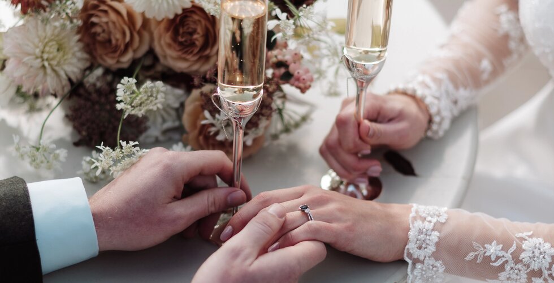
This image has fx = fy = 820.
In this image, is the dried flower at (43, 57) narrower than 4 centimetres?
No
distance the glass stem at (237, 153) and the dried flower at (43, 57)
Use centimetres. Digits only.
23
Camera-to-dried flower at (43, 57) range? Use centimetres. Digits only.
80
